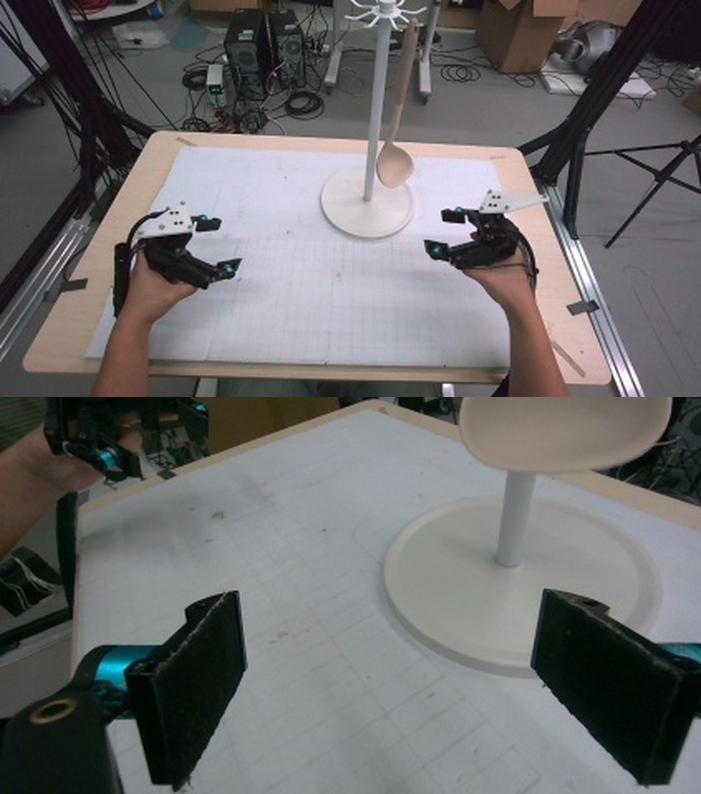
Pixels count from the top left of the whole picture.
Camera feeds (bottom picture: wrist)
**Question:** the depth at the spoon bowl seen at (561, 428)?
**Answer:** about 0.198 m

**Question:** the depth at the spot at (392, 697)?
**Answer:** about 0.240 m

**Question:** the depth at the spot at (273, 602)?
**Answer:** about 0.325 m

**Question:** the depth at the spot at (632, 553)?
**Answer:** about 0.281 m

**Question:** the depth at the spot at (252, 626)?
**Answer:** about 0.309 m

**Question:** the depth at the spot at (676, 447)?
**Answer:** about 1.277 m

